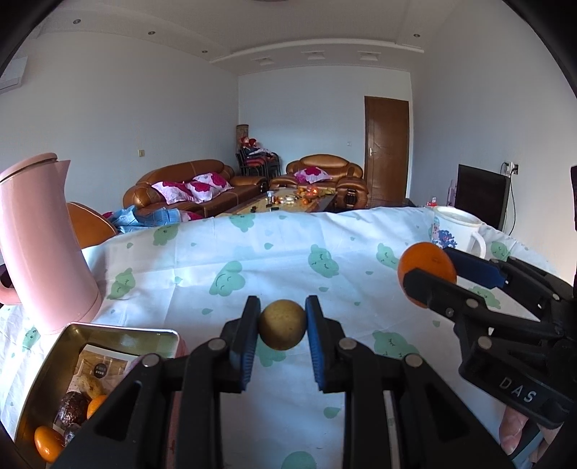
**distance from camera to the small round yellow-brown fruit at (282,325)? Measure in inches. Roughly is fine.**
approx. 4 inches

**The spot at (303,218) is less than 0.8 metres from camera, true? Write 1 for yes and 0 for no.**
1

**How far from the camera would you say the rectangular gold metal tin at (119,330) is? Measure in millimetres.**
approx. 149 millimetres

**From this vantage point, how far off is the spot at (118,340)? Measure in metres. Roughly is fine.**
approx. 0.16 metres

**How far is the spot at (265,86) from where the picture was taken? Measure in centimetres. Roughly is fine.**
approx. 366 centimetres

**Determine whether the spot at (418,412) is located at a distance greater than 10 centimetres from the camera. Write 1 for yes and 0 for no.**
0

